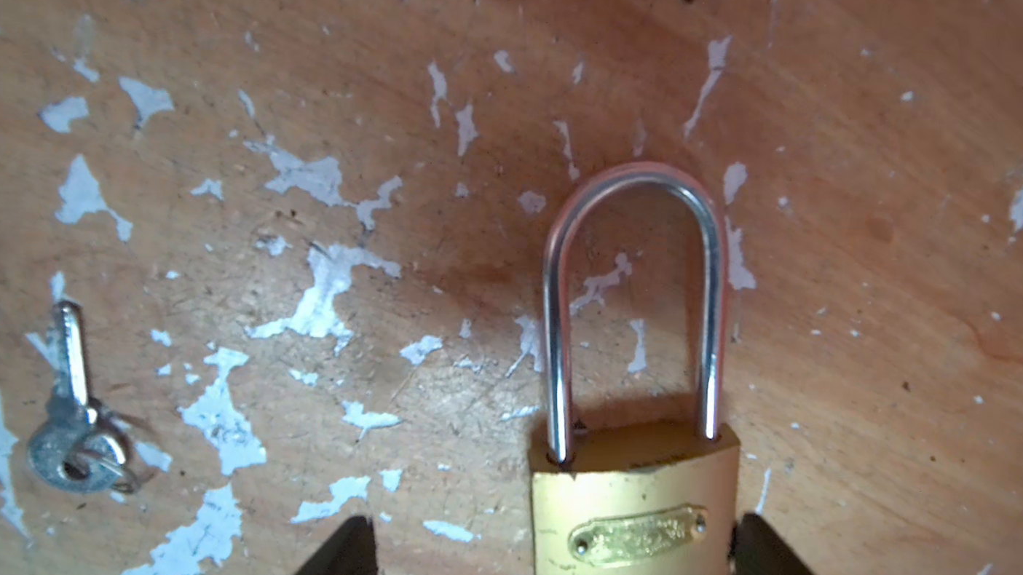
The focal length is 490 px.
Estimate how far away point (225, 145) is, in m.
0.10
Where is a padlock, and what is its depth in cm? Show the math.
Location: (633, 490)
Edges: (548, 392), (719, 385)
Apparent size = √((719 − 548)² + (392 − 385)²) = 171 px
True size ≈ 4.7 cm
Distance = focal length × true size ÷ apparent size = 490 × 4.7 ÷ 171 = 13.5 cm
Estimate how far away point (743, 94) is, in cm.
11.9
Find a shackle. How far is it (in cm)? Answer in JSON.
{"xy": [628, 175], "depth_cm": 11.7}
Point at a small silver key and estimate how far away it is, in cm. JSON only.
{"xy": [80, 454], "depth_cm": 11.6}
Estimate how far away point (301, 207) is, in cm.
11.0
